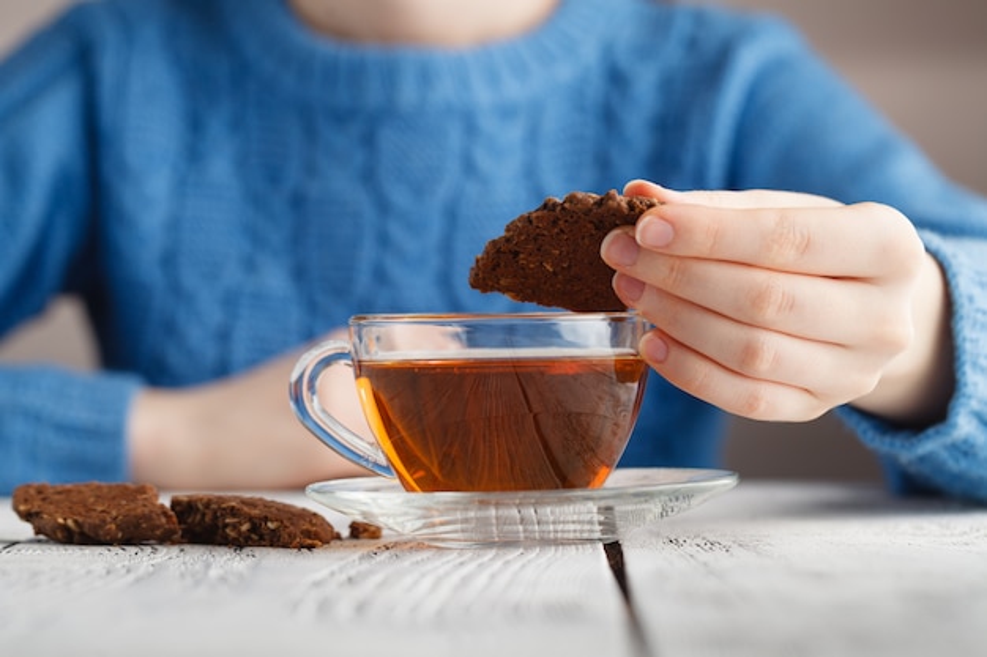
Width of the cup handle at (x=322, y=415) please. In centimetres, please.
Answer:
Something like 2.6 centimetres.
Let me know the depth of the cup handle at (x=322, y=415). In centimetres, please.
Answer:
It's roughly 61.3 centimetres from the lens.
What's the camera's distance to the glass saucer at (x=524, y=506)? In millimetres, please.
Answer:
Close to 543 millimetres.
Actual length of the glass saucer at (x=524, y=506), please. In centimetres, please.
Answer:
It's 13.1 centimetres long.
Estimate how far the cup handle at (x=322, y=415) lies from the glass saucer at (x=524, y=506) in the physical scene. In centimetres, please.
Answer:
Close to 10.0 centimetres.
